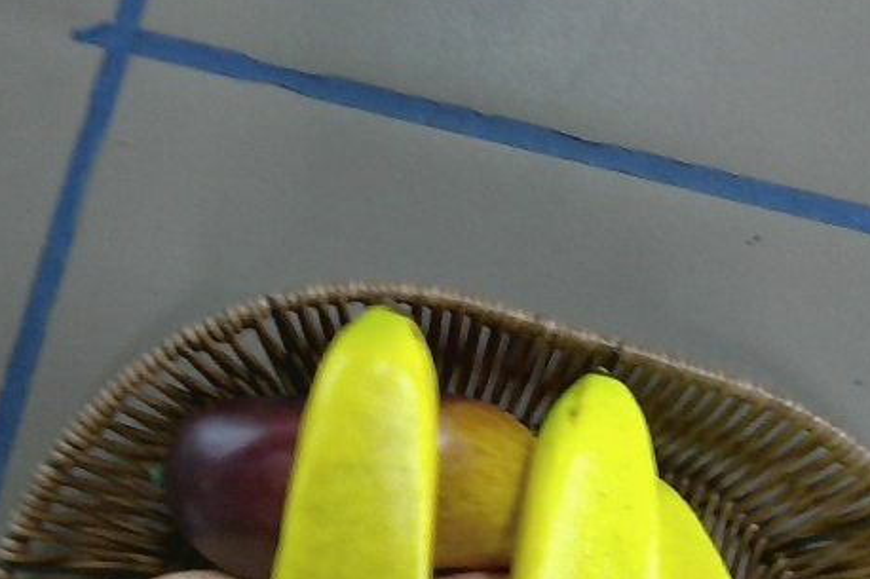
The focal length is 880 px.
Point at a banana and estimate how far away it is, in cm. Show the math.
Pixel: (354, 555)
Endpoints: (279, 546), (430, 561)
Size in pixels = √((430 - 279)² + (561 - 546)²) = 152 px
Physical size ≈ 3.6 cm
Depth = focal length × physical size / size in pixels = 880 × 3.6 / 152 = 20.8 cm
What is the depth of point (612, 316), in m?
0.318
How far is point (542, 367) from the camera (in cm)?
28.0
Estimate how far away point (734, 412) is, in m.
0.280
